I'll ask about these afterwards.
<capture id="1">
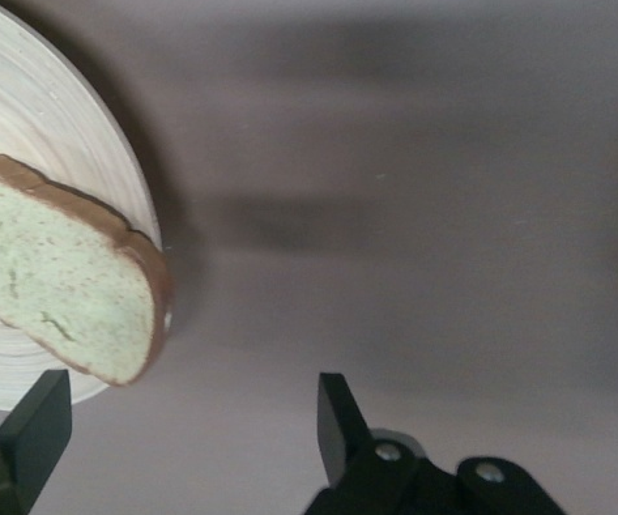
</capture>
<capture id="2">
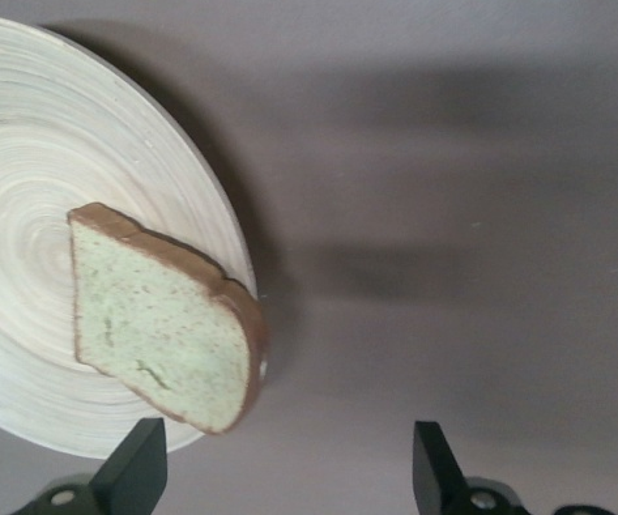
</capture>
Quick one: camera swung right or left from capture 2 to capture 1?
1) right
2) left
1
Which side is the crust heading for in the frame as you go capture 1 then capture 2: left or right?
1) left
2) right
2
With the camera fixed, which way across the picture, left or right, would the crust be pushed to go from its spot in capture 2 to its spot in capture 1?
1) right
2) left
2
